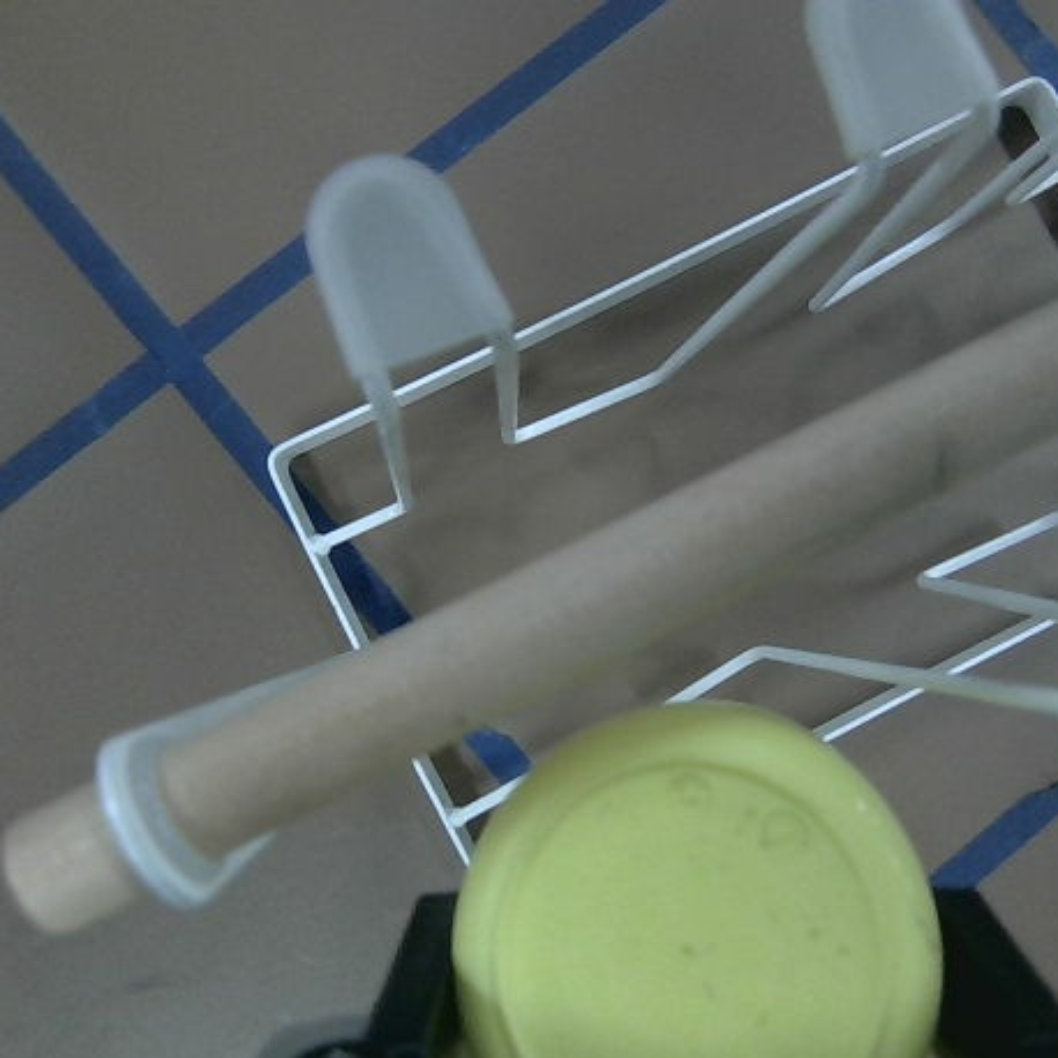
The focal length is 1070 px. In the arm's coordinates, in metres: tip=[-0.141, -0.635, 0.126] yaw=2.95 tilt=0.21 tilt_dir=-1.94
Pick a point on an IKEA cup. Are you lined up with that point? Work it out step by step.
IKEA cup: at (696, 913)
Where the gripper would land: (693, 941)
Offset right in the picture ≈ -0.002 m
Offset up in the picture ≈ 0.012 m
Picture right, in the arm's axes = (cos(yaw), sin(yaw)) = (cos(2.95), sin(2.95)) = (-0.982, 0.190)
Picture up, in the arm's axes = (-sin(yaw), cos(yaw)) = (-0.190, -0.982)
Move = offset right × picture right + offset up × picture up = -0.002 × (-0.982, 0.190) + 0.012 × (-0.190, -0.982) = (0.000, -0.012) m
Target = tip + move = (-0.141, -0.635) + (0.000, -0.012) = (-0.141, -0.647) m
Length of the move = √(0.000² + (-0.012)²) = 0.012 m
Lined up (within 0.02 m)? 0.012 < 0.02, so yes
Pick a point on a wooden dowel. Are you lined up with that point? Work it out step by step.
Wooden dowel: at (795, 474)
Where the gripper would land: (693, 941)
Offset right in the picture ≈ 0.006 m
Offset up in the picture ≈ 0.061 m
Picture right, in the arm's axes = (cos(yaw), sin(yaw)) = (cos(2.95), sin(2.95)) = (-0.982, 0.190)
Picture up, in the arm's axes = (-sin(yaw), cos(yaw)) = (-0.190, -0.982)
Move = offset right × picture right + offset up × picture up = 0.006 × (-0.982, 0.190) + 0.061 × (-0.190, -0.982) = (-0.017, -0.059) m
Target = tip + move = (-0.141, -0.635) + (-0.017, -0.059) = (-0.158, -0.694) m
Length of the move = √((-0.017)² + (-0.059)²) = 0.061 m
Lined up (within 0.02 m)? 0.061 ≥ 0.02, so no
